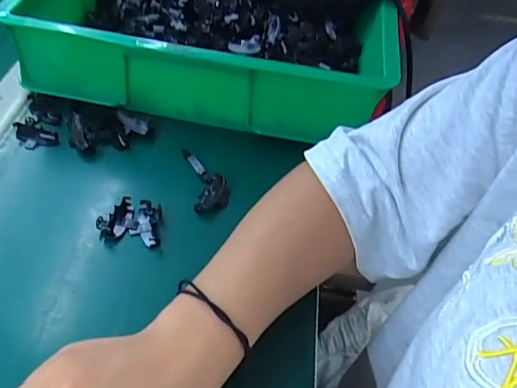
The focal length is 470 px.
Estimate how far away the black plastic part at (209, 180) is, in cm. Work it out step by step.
Opposite edges: (187, 150), (201, 216)
Actual span: about 6.0 cm
Span in pixels = sqrt((201 - 187)^2 + (216 - 150)^2) = 67 px
Depth = focal length * actual span / span in pixels = 470 * 6.0 / 67 = 42.1 cm
